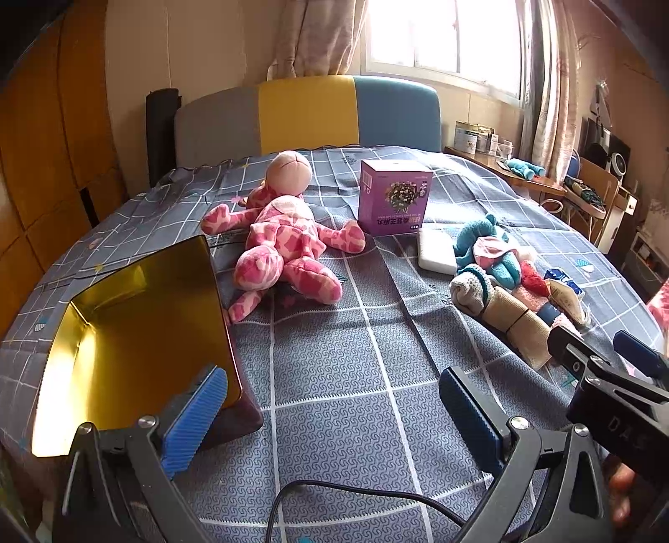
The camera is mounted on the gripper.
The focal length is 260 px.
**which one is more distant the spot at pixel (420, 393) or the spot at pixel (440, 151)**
the spot at pixel (440, 151)

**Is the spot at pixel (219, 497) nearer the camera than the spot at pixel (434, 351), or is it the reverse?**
the spot at pixel (219, 497)

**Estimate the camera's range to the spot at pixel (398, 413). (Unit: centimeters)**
19.2 cm

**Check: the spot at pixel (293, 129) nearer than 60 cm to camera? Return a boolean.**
false

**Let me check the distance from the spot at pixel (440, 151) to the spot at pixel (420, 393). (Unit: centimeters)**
106.7 cm

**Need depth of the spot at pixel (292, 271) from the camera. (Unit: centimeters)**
27.2 cm

